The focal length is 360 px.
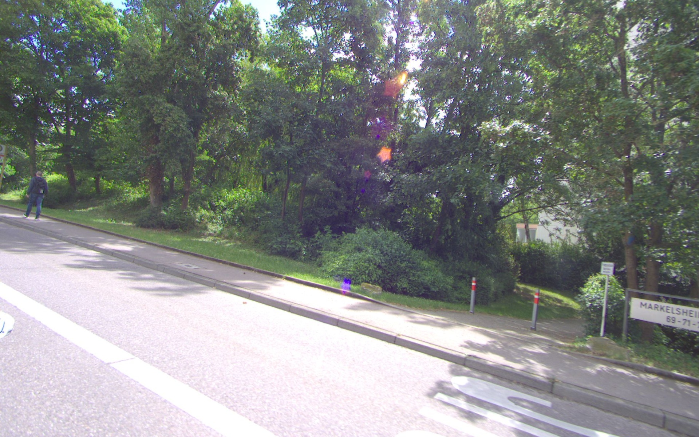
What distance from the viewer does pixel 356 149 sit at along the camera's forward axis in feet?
50.5

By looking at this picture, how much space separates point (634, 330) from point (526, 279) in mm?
18519

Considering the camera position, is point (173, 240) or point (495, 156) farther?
point (173, 240)

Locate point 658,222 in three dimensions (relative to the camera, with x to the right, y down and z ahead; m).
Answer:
(4.83, -0.09, 5.65)

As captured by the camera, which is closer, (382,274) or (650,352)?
(650,352)

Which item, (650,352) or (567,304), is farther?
(567,304)

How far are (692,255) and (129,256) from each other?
42.0 ft

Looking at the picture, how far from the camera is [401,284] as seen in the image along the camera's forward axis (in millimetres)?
10189

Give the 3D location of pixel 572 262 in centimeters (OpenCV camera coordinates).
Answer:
(1454, 215, 2355)

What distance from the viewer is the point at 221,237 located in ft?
55.8

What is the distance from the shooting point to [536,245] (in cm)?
2492

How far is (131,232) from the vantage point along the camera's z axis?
556 inches

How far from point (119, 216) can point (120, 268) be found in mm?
15435

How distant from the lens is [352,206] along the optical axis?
55.2ft

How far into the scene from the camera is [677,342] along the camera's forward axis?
768 centimetres

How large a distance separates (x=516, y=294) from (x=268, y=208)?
14327 millimetres

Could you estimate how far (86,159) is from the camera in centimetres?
2519

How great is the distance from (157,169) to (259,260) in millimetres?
8824

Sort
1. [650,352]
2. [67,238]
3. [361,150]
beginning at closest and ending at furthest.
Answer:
[650,352]
[67,238]
[361,150]

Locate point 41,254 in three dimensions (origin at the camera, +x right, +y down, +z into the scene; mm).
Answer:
(-7135, 569, 8281)

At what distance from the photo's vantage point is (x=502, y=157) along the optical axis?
7123 millimetres

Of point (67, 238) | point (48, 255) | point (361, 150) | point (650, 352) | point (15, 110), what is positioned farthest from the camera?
point (15, 110)

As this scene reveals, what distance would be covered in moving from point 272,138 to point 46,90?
15.0 m
